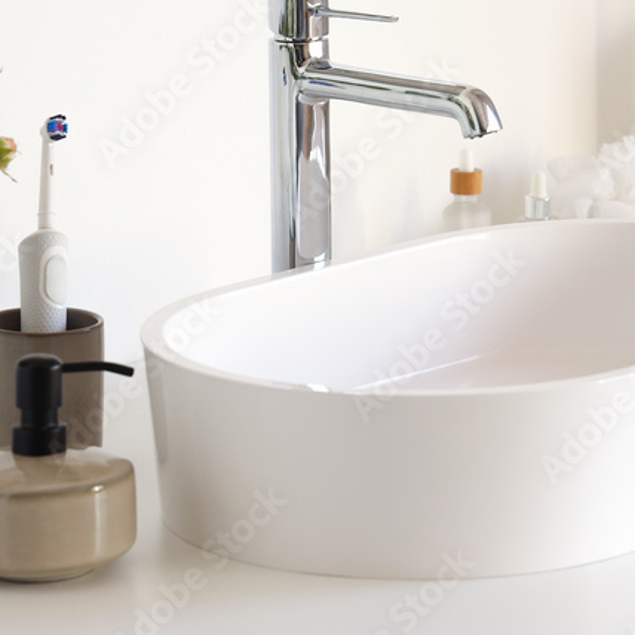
Input: 0.8 meters — is the soap dispenser at 39,493 closer than that to the camera?
Output: no
Input: Depth estimate for the electric toothbrush at 45,249, please. Use a full sentence.
Output: Seen from the camera, the electric toothbrush at 45,249 lies at a depth of 1.67 meters.
Input: I'd like to know the distance between the electric toothbrush at 45,249 and the soap dispenser at 39,493. Use a full sentence.
Output: The real-world distance between the electric toothbrush at 45,249 and the soap dispenser at 39,493 is approximately 0.23 meters.
Input: I want to know how far the white vessel sink at 515,398 is from the camera. Use a full sentence.
Output: The distance from the camera to the white vessel sink at 515,398 is 1.53 meters.
Input: Are the camera and the ceramic toothbrush holder at 57,344 more than 2 meters apart?
Output: no
Input: How far back from the lens is pixel 122,2? Use a full sentence.
Output: Seen from the camera, pixel 122,2 lies at a depth of 1.89 meters.
